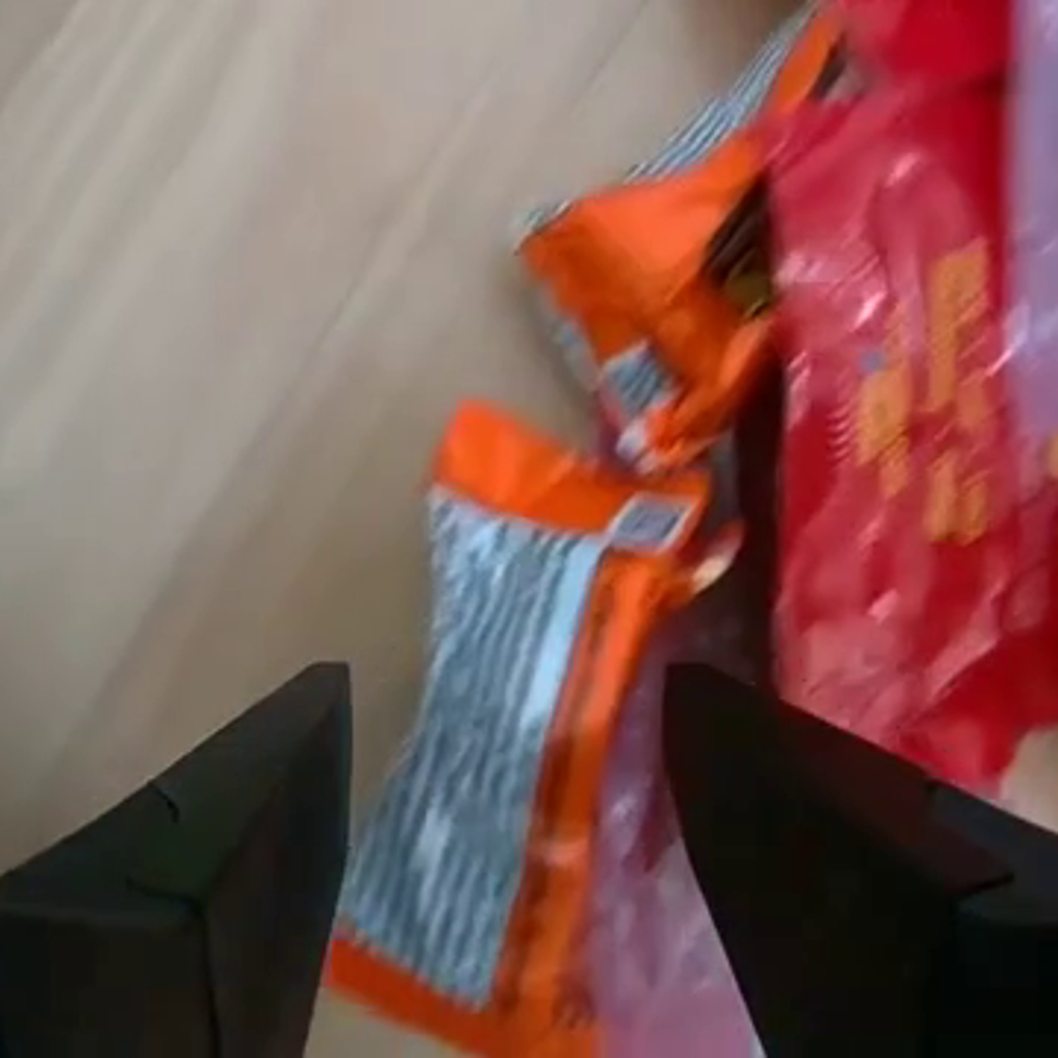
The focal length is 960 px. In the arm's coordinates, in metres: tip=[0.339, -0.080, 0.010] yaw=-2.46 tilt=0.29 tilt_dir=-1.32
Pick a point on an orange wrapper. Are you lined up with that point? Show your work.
Orange wrapper: at (498, 747)
Going straight down, the gripper lands at: (522, 703)
Offset right in the picture ~ -0.004 m
Offset up in the picture ~ -0.005 m
Picture right, in the arm's axes = (cos(yaw), sin(yaw)) = (cos(-2.46), sin(-2.46)) = (-0.777, -0.630)
Picture up, in the arm's axes = (-sin(yaw), cos(yaw)) = (0.630, -0.777)
Move = offset right * picture right + offset up * picture up = -0.004 * (-0.777, -0.630) + (-0.005) * (0.630, -0.777) = (0.000, 0.006) m
Goal = tip + move = (0.339, -0.080) + (0.000, 0.006) = (0.339, -0.074) m
Length of the move = sqrt(0.000**2 + 0.006**2) = 0.006 m
Lined up (within 0.02 m)? 0.006 < 0.02, so yes
